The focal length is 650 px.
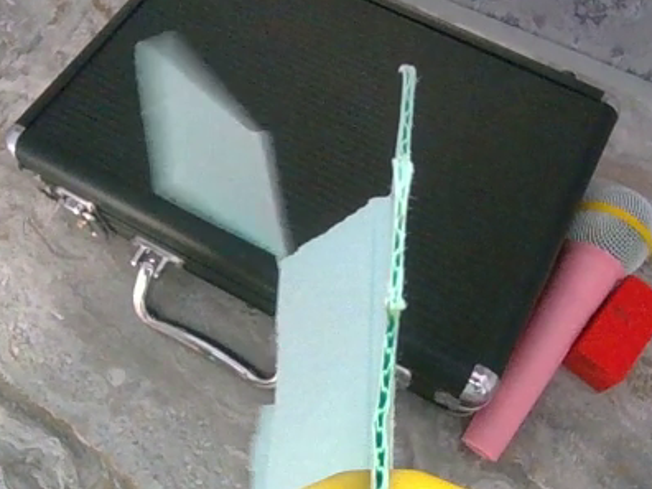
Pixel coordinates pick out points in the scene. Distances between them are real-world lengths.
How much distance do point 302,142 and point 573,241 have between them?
165 millimetres

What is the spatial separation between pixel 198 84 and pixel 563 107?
21.0cm

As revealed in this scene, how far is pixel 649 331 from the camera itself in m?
0.346

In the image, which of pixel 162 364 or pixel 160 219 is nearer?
pixel 160 219

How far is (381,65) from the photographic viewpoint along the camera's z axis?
381mm

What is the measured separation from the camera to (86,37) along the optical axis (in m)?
0.480

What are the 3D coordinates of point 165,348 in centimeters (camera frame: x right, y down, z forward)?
(-9.2, 6.0, 37.8)

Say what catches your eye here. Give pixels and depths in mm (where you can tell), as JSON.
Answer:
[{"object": "black case", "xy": [493, 188], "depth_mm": 344}, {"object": "paper box", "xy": [330, 351]}]

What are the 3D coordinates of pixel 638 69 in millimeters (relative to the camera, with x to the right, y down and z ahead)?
(236, -132, 477)

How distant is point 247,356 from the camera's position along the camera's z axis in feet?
1.228

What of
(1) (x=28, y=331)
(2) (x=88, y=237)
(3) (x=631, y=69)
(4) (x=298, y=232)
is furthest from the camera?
(3) (x=631, y=69)

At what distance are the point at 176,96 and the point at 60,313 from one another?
145mm

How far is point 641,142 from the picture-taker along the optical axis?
0.435 m

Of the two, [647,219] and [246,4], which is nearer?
[647,219]

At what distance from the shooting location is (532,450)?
0.349 m

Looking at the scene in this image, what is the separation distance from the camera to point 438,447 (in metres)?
0.351

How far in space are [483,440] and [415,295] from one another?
0.088 meters

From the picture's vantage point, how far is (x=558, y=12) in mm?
472
